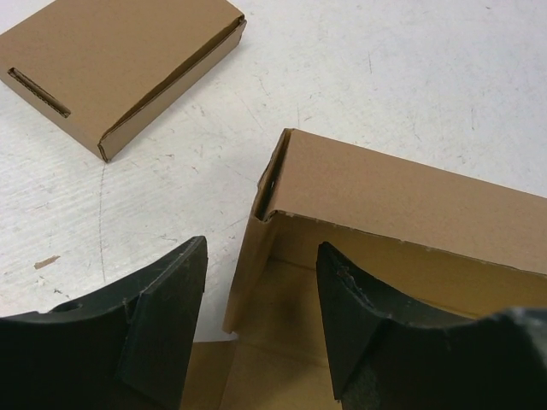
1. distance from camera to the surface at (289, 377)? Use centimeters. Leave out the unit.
18.0
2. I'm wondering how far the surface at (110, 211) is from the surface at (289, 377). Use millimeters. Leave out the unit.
137
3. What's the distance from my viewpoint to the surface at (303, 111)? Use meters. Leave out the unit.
0.245
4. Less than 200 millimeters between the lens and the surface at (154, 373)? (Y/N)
Y
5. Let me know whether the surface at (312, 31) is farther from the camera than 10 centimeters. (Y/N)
Y
